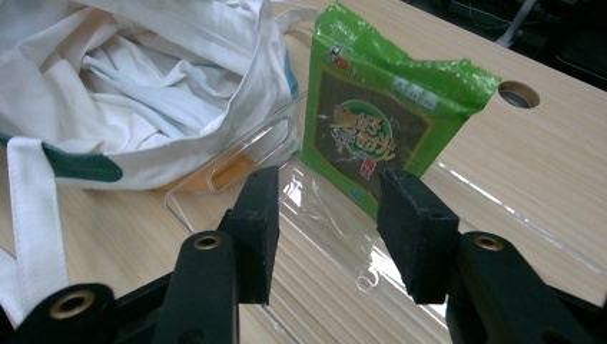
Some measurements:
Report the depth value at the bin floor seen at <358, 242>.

26.7 centimetres

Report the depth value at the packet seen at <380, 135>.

21.2 centimetres

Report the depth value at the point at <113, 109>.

32.9 centimetres

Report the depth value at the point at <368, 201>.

26.9 centimetres

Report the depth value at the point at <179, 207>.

28.1 centimetres

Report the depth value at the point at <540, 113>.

36.2 centimetres

